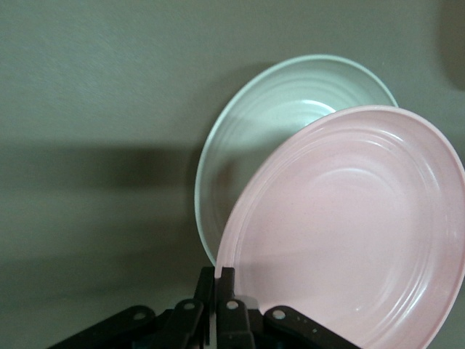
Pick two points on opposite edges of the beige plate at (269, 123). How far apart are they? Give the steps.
Actual span ≈ 17.3 cm
Edges: (194, 205), (358, 63)
Span in pixels = sqrt((358 - 194)^2 + (205 - 63)^2) = 217 px
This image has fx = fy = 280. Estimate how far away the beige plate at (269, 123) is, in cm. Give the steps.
Depth = focal length * actual span / span in pixels = 280 * 17.3 / 217 = 22.3 cm
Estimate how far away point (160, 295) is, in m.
0.221
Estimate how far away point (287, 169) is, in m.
0.154
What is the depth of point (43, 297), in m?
0.190
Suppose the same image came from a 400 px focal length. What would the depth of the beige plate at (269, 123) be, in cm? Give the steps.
Depth = focal length * actual span / span in pixels = 400 * 17.3 / 217 = 31.9 cm
